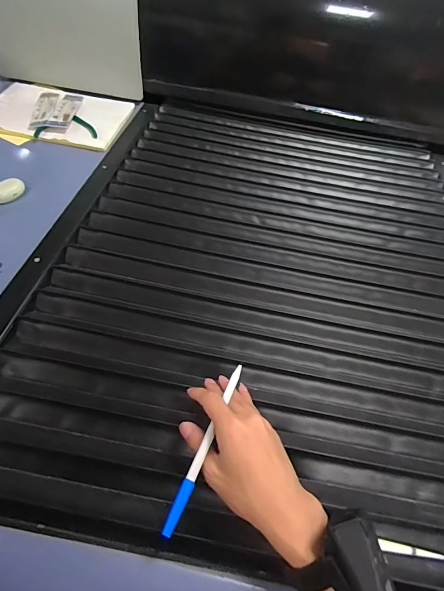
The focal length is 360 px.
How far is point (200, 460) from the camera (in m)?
0.347
